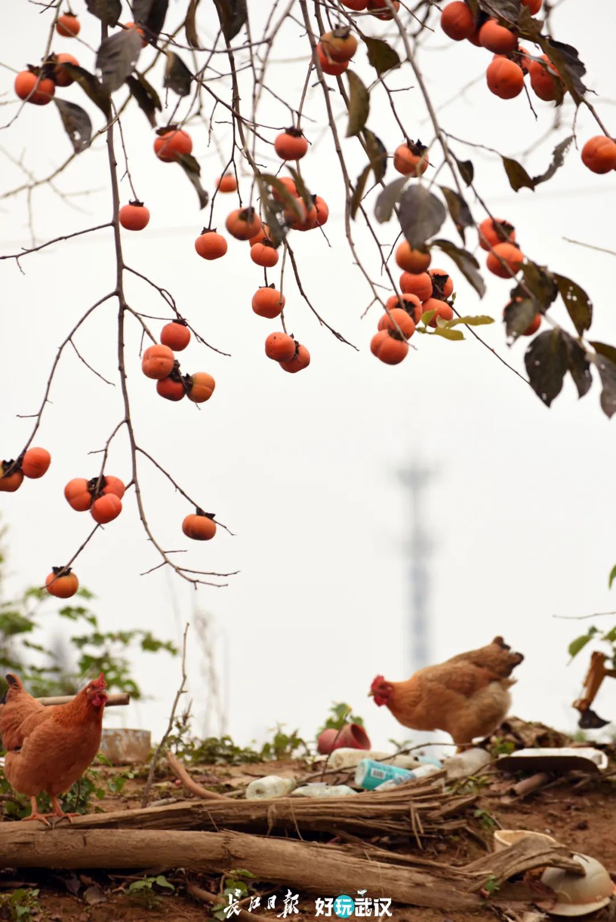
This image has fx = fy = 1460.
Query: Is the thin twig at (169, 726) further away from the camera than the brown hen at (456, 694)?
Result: no
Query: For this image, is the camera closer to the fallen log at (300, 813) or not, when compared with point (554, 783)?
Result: yes
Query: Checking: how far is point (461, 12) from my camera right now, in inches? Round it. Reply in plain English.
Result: From the viewpoint of this photo, point (461, 12) is 98 in away.
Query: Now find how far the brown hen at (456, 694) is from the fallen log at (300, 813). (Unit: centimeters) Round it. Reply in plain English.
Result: Measured in 3D, the distance from the fallen log at (300, 813) to the brown hen at (456, 694) is 103 cm.
